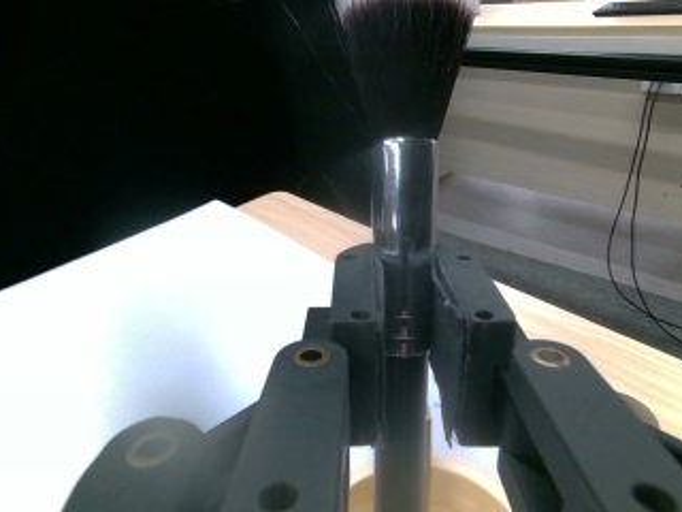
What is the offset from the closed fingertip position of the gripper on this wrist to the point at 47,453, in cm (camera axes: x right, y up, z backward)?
(-21.7, -12.9, -21.6)

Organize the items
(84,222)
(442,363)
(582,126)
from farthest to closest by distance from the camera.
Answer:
1. (582,126)
2. (84,222)
3. (442,363)

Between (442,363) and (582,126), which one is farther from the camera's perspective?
(582,126)

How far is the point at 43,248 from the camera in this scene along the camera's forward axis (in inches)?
31.42

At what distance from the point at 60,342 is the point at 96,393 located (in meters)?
0.09

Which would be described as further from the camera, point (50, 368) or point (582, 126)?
point (582, 126)

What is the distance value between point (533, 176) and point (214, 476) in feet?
5.05

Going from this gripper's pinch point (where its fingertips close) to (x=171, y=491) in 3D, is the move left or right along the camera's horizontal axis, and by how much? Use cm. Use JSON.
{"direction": "left", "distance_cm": 3.3}

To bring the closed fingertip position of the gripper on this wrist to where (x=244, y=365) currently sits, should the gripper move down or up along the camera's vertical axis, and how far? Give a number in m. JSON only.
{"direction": "down", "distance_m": 0.080}

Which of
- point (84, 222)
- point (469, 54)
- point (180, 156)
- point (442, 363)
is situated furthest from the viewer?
point (469, 54)

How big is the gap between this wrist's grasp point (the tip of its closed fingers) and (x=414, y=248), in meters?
0.03

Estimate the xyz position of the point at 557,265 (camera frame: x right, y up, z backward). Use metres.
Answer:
(0.752, -0.033, -1.568)

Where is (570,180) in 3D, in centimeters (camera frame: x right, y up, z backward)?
(68.6, 22.6, -134.9)

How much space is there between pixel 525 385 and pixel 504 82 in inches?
58.79

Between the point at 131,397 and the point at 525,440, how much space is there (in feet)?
1.18

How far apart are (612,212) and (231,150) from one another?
1075 millimetres

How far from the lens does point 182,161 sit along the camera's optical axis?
936mm

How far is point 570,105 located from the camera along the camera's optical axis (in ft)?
4.13

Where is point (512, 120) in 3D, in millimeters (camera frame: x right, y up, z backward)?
(534, 420, -1409)

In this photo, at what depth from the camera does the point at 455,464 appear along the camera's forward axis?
175mm

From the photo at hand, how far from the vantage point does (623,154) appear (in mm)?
1206

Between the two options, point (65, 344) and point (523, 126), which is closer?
point (65, 344)

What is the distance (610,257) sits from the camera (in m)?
1.39

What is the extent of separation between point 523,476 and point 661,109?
4.406 feet

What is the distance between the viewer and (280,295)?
1.476 ft

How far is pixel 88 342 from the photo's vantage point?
0.43 meters

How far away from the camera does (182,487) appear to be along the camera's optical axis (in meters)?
0.05
